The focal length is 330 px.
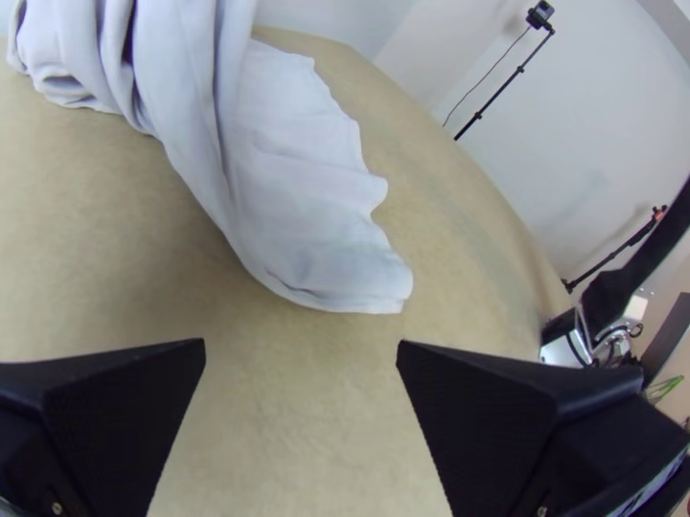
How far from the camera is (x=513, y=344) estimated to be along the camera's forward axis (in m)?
0.338

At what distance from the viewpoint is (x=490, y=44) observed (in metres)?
1.189

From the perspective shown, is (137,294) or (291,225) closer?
(137,294)

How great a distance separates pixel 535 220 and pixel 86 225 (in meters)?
1.786

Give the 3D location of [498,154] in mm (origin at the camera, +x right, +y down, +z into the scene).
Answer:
(750, -492, 1415)

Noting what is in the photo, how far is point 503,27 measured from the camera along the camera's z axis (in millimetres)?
1127

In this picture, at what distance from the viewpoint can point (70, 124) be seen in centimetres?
16.2

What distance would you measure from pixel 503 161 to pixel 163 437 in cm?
166.7

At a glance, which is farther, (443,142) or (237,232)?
(443,142)

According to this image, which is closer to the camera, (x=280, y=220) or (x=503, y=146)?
(x=280, y=220)

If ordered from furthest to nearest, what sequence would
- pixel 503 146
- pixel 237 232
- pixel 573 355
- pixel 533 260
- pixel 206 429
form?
pixel 503 146 → pixel 533 260 → pixel 573 355 → pixel 237 232 → pixel 206 429

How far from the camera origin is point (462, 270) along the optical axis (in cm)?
34.7

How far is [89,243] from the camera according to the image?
0.139m

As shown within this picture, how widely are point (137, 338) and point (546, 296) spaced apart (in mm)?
577

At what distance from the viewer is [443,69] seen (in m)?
1.183

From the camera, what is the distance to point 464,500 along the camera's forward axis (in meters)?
0.064

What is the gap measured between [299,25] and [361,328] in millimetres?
649

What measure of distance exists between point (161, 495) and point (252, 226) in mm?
168

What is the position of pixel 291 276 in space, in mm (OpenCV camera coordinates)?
(-33, 11, 204)

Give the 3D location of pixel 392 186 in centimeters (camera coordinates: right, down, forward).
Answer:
(5.3, -7.9, 35.5)

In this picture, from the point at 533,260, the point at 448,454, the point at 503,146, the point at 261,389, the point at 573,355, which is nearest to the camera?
the point at 448,454

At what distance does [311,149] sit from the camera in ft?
0.948

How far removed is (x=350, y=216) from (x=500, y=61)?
144.4cm
